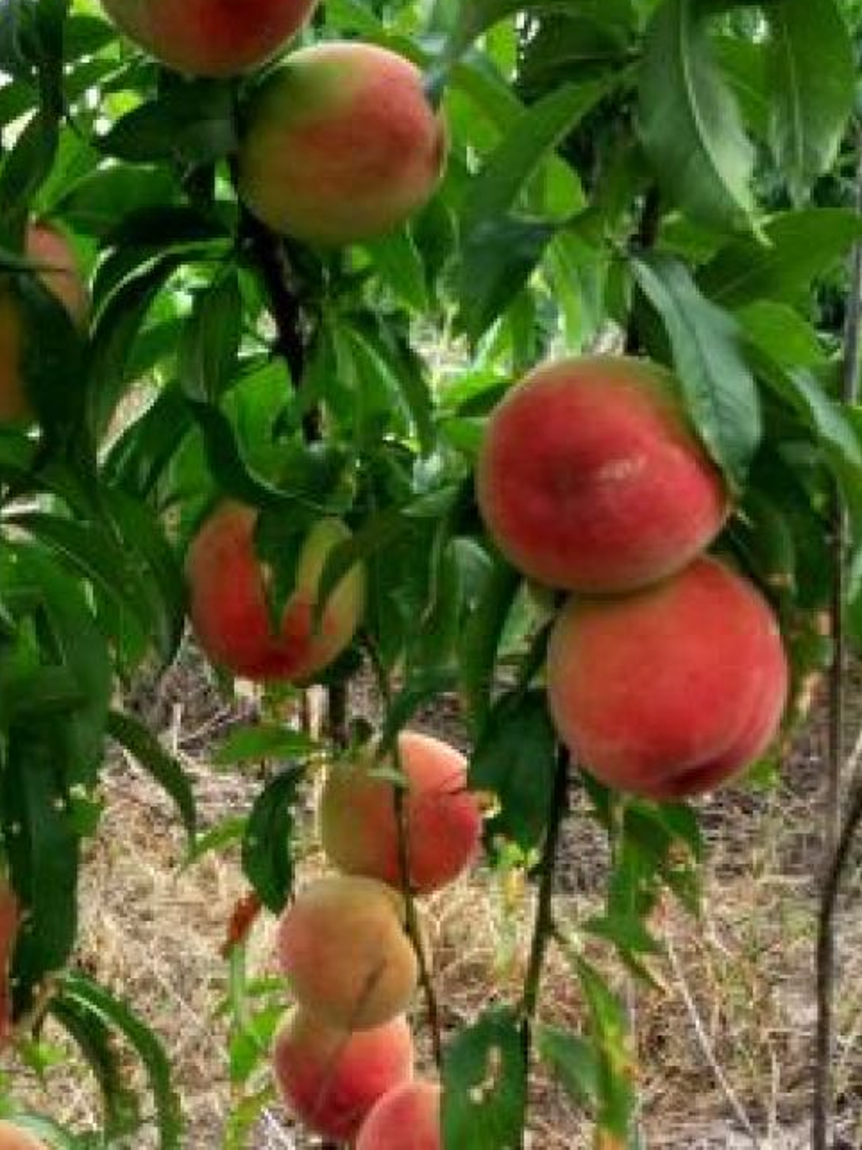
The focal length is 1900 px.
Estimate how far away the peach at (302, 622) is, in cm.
92.9
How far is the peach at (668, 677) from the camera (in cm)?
70.5
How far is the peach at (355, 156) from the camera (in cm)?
78.2
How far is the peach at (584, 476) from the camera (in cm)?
67.9
